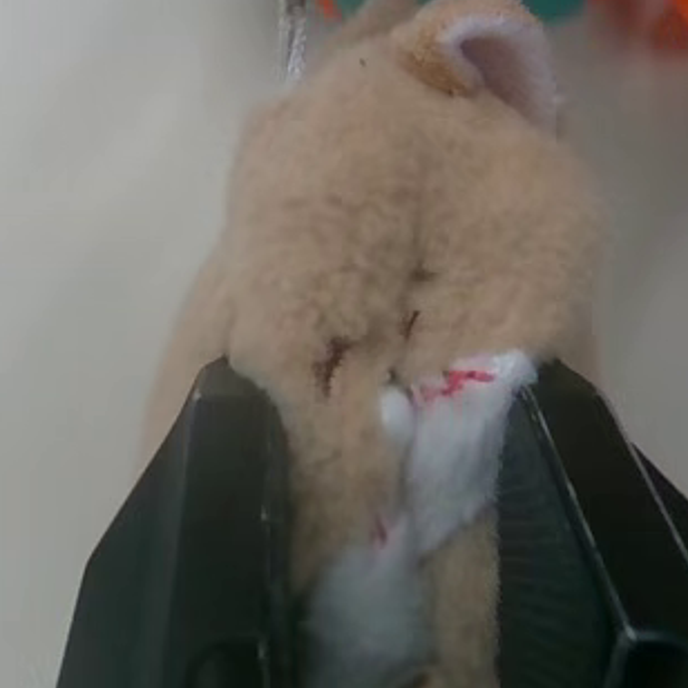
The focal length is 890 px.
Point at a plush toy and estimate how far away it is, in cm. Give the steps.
Position in the image: (400, 264)
Edges: (176, 328), (504, 424)
Size in the image = sqrt((504 - 176)^2 + (424 - 328)^2) = 342 px
Real size: about 3.5 cm
Depth = focal length * real size / size in the image = 890 * 3.5 / 342 = 9.1 cm
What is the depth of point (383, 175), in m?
0.09
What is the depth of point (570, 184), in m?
0.09
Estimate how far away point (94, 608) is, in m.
0.07
